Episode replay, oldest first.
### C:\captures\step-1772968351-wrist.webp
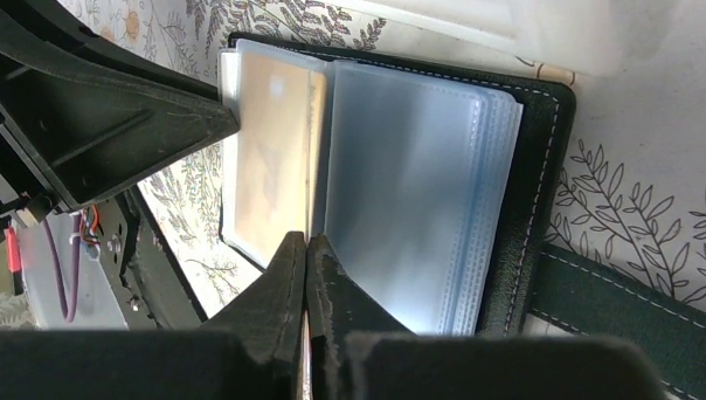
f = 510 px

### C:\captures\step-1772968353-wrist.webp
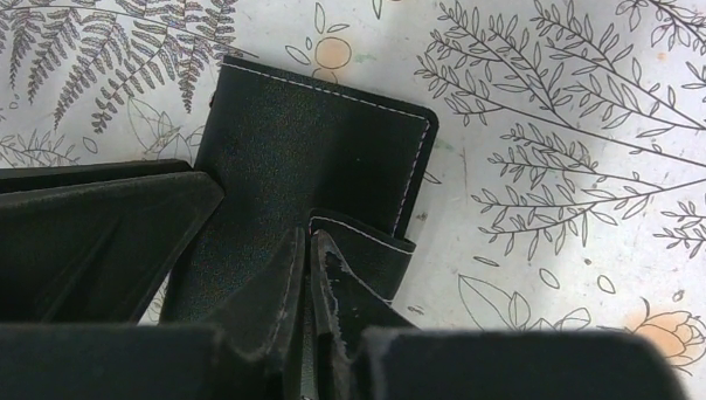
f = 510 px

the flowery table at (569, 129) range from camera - 15.4 cm
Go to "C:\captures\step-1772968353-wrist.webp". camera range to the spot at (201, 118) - 18.5 cm
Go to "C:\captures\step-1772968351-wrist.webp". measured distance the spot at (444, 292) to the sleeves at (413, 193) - 3.1 cm
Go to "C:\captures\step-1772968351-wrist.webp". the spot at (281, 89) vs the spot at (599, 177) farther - the spot at (281, 89)
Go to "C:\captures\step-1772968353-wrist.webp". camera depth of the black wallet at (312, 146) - 16.2 cm
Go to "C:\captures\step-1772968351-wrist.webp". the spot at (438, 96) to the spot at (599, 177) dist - 4.5 cm
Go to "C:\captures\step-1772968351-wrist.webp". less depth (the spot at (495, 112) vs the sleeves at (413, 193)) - the spot at (495, 112)
